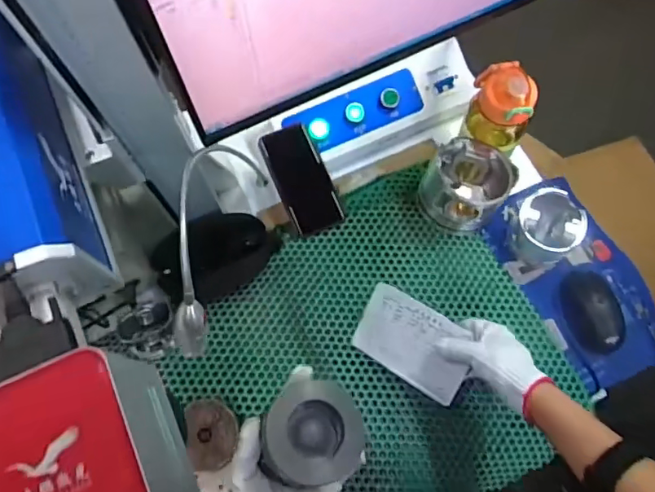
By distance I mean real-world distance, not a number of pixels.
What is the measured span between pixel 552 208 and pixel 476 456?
0.36 m

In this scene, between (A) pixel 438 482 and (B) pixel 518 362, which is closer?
(B) pixel 518 362

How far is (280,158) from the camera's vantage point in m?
0.80

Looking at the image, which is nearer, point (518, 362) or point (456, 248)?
point (518, 362)

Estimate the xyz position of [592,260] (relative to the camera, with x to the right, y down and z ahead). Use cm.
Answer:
(39.4, 2.1, 79.2)

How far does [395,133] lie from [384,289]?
0.965 feet

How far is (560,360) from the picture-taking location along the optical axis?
2.401 feet

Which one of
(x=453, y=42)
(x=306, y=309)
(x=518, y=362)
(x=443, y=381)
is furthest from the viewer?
(x=453, y=42)

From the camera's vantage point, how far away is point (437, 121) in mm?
855

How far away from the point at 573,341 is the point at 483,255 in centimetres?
17.1

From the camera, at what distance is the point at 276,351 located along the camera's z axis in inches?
28.50

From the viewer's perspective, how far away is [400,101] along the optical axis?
834mm

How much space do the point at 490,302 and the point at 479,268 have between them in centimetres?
5.2

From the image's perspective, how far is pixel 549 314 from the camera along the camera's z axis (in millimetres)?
792

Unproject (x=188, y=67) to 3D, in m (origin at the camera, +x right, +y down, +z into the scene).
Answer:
(-0.121, -0.156, 0.465)

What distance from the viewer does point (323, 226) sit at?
79.1 cm

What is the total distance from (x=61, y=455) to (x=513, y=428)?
567 millimetres

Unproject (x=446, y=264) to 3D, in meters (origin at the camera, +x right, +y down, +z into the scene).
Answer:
(0.172, 0.026, 0.769)

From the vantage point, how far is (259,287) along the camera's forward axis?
0.76 metres

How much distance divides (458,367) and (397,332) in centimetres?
8.8

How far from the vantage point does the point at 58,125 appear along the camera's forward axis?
510mm

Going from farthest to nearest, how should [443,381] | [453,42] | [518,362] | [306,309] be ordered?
[453,42] > [306,309] > [443,381] > [518,362]
